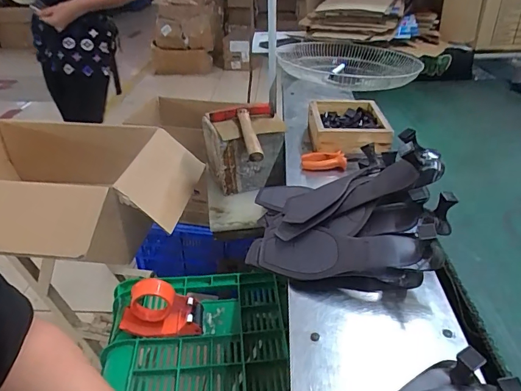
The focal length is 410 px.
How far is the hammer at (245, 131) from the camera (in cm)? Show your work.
Edge pixels: (209, 114), (270, 114)
Actual size across the line of sight ≈ 12.7 cm
Size in pixels = 270 - 209 = 61 px
Depth = focal length × actual size / size in pixels = 410 × 12.7 / 61 = 85.4 cm
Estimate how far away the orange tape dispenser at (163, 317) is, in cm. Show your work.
Edge pixels: (123, 309), (202, 309)
Actual size across the line of sight ≈ 14.0 cm
Size in pixels = 202 - 123 = 79 px
Depth = focal length × actual size / size in pixels = 410 × 14.0 / 79 = 72.7 cm
